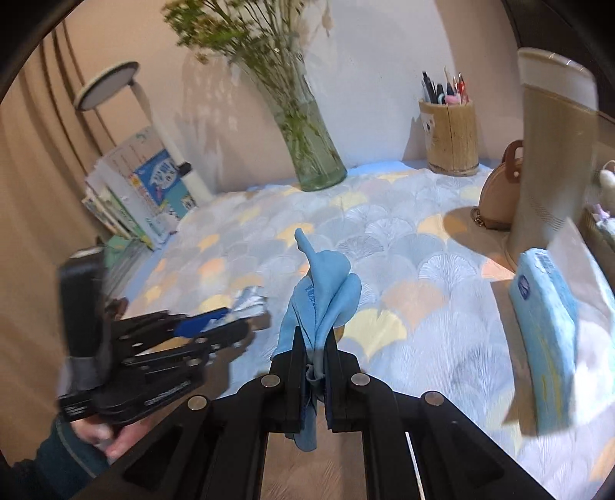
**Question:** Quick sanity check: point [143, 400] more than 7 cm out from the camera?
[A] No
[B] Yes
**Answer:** B

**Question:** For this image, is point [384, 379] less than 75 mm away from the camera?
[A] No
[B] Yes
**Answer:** A

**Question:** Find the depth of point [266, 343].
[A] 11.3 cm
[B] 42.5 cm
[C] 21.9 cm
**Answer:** C

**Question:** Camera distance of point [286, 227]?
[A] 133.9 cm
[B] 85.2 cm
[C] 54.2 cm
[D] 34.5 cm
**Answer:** D

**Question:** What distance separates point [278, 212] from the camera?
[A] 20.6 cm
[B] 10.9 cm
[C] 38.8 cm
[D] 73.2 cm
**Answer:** C

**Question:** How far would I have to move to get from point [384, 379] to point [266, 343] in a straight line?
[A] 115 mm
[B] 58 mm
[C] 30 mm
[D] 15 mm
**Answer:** A

